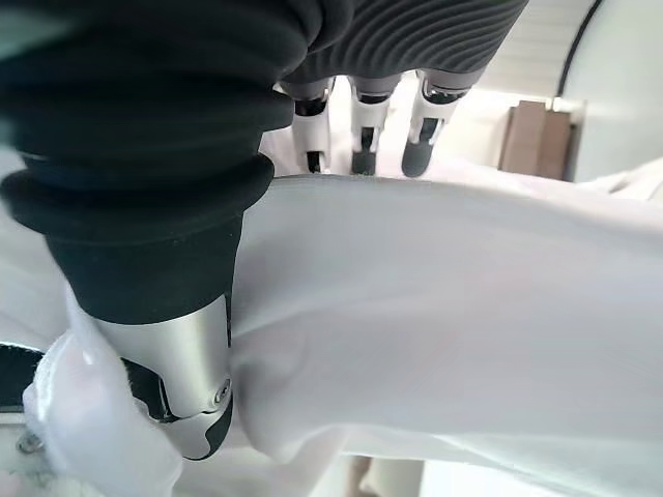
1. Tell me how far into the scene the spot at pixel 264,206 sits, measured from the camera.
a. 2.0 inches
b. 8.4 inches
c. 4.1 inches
c.
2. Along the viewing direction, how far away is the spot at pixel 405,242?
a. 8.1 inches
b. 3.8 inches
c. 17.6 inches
b.
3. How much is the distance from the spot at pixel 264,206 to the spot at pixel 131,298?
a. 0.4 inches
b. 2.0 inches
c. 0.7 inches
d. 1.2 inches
b.
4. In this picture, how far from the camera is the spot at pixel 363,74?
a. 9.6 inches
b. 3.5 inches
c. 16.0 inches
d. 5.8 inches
b.
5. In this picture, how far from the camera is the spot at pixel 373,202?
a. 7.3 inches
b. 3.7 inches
b.
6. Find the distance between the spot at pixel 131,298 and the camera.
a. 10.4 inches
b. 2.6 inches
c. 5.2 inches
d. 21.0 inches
b.
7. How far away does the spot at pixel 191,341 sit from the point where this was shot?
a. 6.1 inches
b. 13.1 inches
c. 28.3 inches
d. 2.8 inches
d.
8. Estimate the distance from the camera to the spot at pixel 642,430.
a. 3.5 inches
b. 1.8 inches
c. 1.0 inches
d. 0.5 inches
a.
